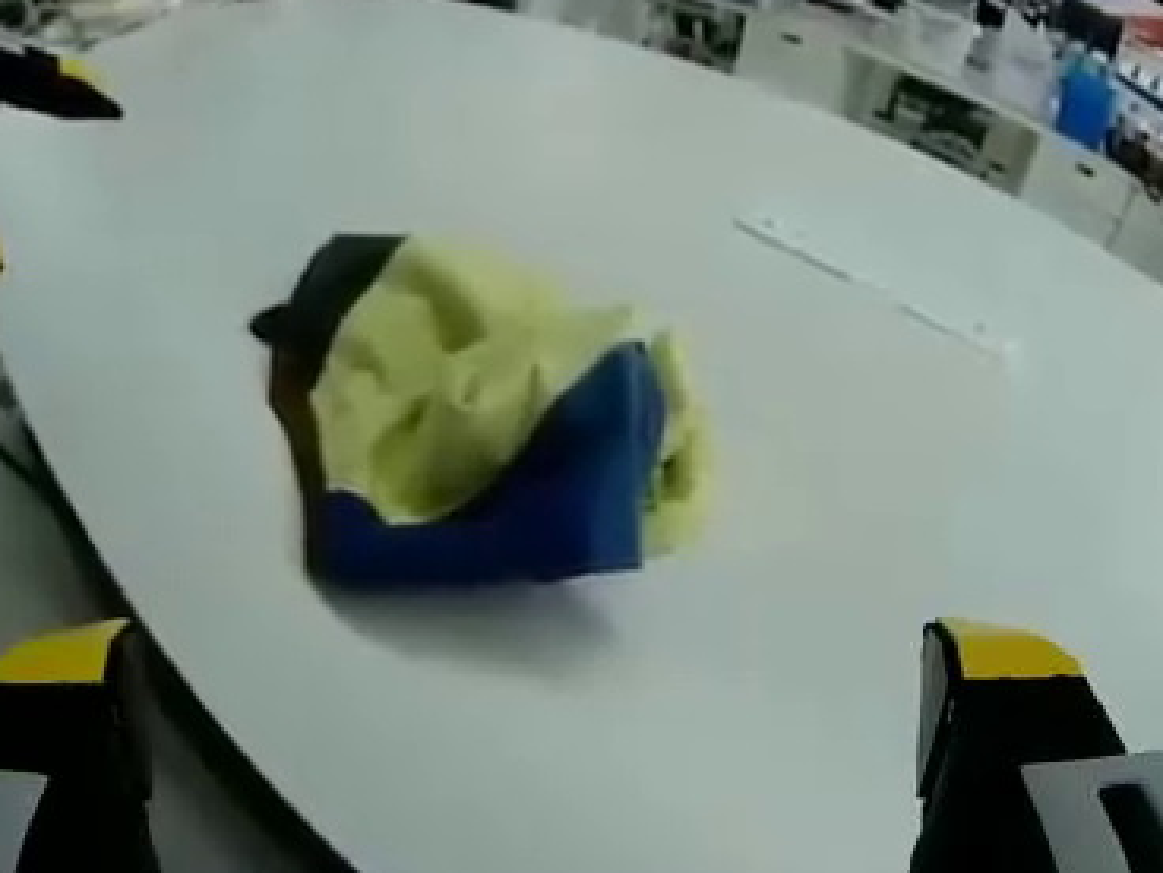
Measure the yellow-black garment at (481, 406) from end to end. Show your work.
Actual size ≈ 21.9 cm
Edge pixels: (280, 415), (687, 397)
Size in pixels = √((687 − 280)² + (415 − 397)²) = 407 px
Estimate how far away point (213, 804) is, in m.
0.18
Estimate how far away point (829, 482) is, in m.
0.36
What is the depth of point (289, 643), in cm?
24.7
